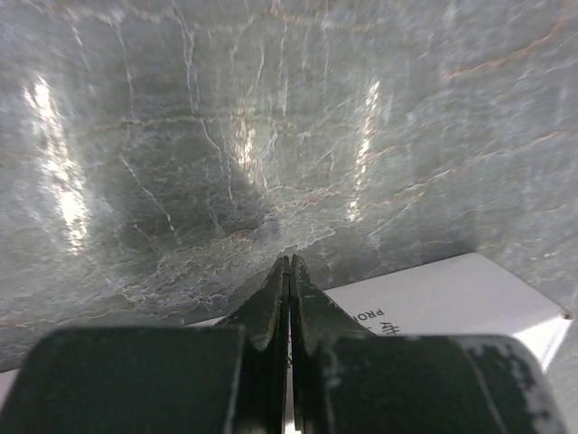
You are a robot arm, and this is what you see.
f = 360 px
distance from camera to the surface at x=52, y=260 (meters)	0.130
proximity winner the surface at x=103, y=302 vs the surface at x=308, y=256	surface at x=103, y=302
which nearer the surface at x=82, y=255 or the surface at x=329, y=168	surface at x=82, y=255
